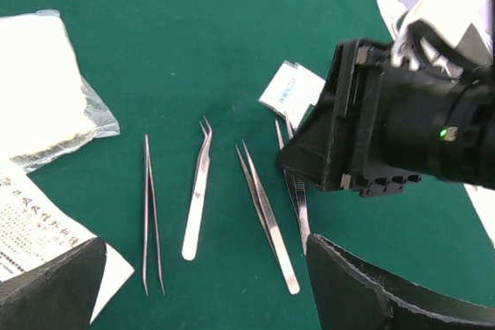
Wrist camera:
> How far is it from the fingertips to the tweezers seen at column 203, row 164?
138 millimetres
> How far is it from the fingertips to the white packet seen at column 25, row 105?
165 millimetres
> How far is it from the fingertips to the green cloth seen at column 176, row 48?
235 millimetres
